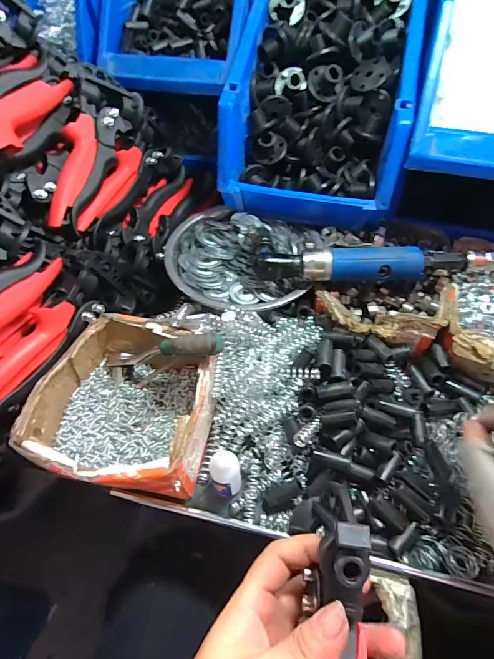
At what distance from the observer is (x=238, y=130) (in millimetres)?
445

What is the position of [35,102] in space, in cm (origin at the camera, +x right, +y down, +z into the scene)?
(-22.7, -24.4, 41.2)

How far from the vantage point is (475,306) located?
0.410 meters

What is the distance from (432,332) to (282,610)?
0.932ft

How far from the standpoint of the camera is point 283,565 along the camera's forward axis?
242 mm

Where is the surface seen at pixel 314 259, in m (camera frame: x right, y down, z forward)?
(0.071, -0.073, 0.398)

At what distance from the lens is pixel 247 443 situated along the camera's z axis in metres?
0.378

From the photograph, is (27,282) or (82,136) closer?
(27,282)

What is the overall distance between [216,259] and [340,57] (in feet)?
0.920

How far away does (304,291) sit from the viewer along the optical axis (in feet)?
1.365

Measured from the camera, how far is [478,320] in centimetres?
39.8

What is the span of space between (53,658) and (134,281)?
80.7 centimetres

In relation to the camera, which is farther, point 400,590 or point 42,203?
point 42,203

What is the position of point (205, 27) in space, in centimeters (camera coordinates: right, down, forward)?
(-6.4, -46.2, 58.6)

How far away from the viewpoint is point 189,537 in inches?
18.17

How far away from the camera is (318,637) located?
0.193 m

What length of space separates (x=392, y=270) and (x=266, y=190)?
182 mm

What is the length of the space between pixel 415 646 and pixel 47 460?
0.303 meters

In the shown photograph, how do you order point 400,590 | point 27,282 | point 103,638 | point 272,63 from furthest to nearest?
point 272,63
point 103,638
point 27,282
point 400,590

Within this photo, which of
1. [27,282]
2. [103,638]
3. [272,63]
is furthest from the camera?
[272,63]

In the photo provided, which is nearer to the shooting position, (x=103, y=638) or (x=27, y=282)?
(x=27, y=282)

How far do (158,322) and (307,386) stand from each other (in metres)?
0.168

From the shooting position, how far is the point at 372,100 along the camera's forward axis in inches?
18.39
